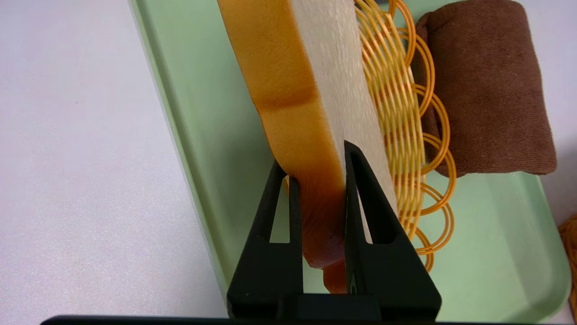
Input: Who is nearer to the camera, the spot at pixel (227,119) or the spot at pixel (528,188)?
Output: The spot at pixel (227,119).
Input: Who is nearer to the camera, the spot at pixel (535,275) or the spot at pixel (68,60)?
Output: The spot at pixel (68,60).
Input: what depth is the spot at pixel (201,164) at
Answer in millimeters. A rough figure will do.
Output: 188 mm.
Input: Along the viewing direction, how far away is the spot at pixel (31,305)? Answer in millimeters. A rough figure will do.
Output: 158 mm.
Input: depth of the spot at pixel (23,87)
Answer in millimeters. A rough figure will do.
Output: 169 mm.
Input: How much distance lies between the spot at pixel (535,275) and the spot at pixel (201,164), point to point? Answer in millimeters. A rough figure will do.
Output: 291 mm.
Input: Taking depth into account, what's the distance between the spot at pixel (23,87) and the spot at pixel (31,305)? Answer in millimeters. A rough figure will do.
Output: 122 mm.
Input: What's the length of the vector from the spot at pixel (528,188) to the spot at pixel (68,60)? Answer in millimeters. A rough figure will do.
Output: 364 mm.
